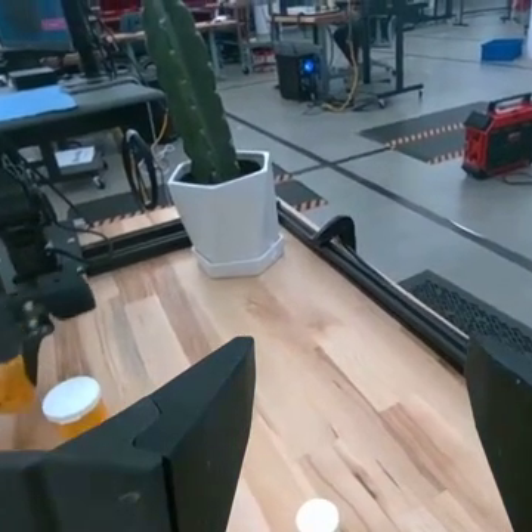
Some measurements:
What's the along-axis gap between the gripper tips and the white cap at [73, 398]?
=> 9.2 inches
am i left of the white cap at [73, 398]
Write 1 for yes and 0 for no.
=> 0
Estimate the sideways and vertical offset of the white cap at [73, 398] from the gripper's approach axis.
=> left 8.1 inches, then down 7.3 inches
